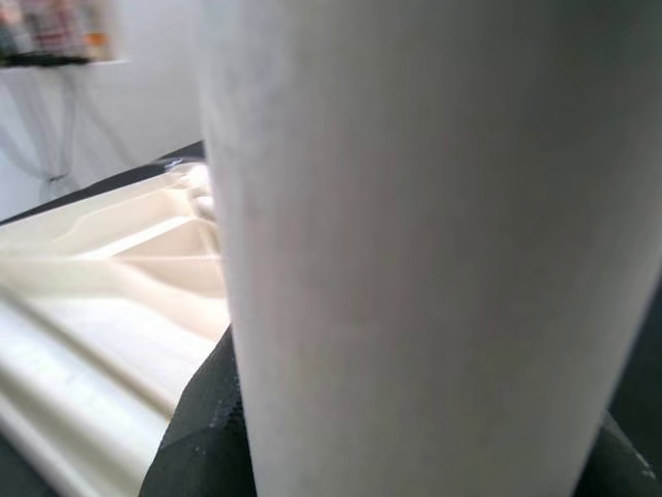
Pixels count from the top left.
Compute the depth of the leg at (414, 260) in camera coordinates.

about 4.8 cm

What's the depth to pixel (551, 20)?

about 3.9 cm

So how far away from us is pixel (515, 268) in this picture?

about 4.7 cm

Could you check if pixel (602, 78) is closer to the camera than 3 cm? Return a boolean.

false

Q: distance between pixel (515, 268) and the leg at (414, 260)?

about 1.1 cm

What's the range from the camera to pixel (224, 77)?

about 4.5 cm

